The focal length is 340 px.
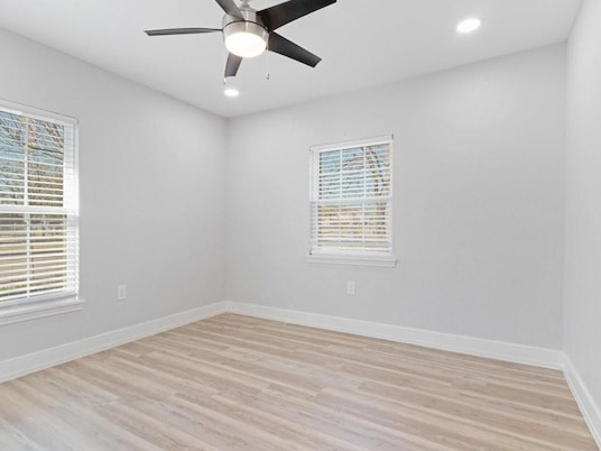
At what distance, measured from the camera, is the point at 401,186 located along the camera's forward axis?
350 cm

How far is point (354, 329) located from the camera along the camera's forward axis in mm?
3757

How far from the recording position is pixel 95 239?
3.19 meters

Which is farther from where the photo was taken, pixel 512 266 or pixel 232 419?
pixel 512 266

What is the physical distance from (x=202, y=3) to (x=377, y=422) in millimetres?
2900

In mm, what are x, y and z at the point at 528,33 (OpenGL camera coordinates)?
(1754, 1480, -2642)

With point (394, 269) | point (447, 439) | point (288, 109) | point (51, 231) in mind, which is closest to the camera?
point (447, 439)

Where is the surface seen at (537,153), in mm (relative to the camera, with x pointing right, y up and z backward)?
(1979, 606, -2880)

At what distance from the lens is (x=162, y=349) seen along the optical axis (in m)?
3.24

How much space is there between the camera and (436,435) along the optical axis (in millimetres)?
1921

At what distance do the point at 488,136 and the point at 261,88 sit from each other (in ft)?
7.49

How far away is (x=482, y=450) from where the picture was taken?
1.80 metres

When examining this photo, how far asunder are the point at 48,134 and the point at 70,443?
2.39 m

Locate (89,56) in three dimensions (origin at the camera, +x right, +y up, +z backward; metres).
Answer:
(-1.87, 1.50, -2.99)

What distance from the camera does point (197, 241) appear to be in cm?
429

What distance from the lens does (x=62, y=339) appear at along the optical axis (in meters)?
2.93

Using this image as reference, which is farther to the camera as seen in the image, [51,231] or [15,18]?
[51,231]

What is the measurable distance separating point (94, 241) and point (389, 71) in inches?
127

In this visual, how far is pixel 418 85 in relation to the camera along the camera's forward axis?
3.41 metres

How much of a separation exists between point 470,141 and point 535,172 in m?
0.58

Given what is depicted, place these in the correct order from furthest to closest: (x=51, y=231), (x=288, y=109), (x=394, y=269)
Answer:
(x=288, y=109), (x=394, y=269), (x=51, y=231)

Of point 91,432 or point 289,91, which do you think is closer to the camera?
point 91,432

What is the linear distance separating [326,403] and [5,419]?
1967 millimetres
